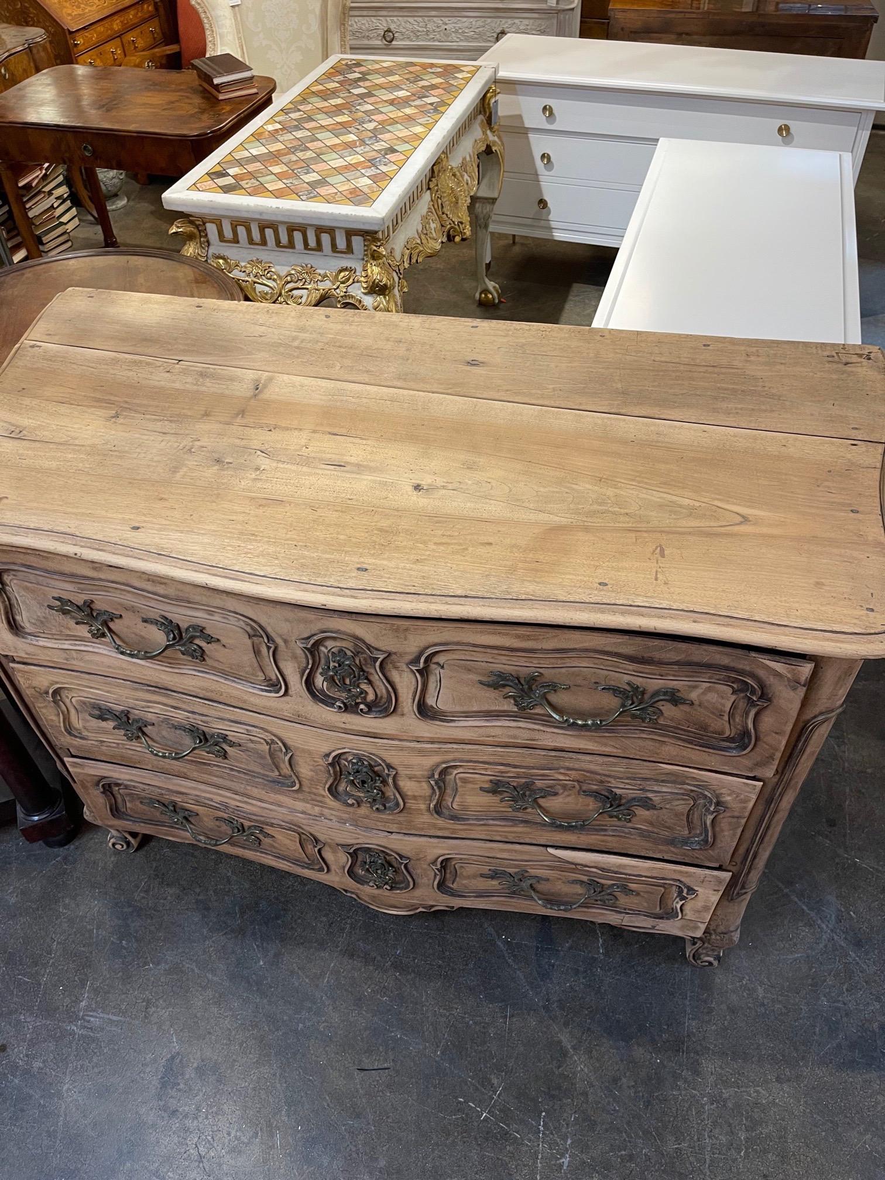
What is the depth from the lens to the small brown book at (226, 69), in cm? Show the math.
Edge pixels: (197, 73), (250, 66)
Physical size across the line of sight: about 16.5 cm
Size in pixels = sqrt((250 - 197)^2 + (73 - 66)^2) = 53 px
Focal length: about 850 px
Depth = focal length * physical size / size in pixels = 850 * 16.5 / 53 = 264.6 cm
